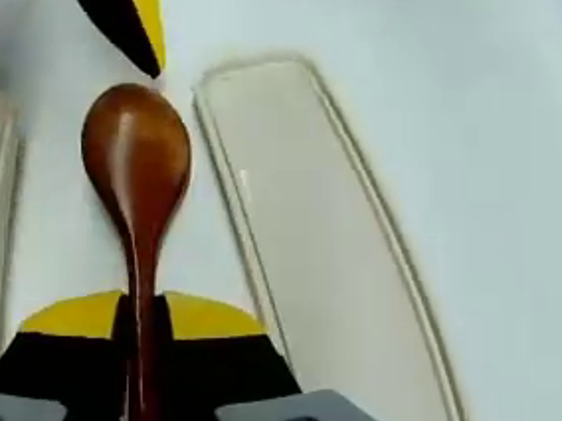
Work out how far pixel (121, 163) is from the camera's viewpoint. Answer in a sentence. It's 13.0 centimeters away.
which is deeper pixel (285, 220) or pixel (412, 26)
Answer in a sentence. I'd go with pixel (412, 26).
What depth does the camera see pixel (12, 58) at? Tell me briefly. 15.8 centimeters.
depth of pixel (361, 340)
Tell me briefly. Roughly 13.3 centimeters.
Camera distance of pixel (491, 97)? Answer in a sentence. The camera is 19.0 centimeters from pixel (491, 97).
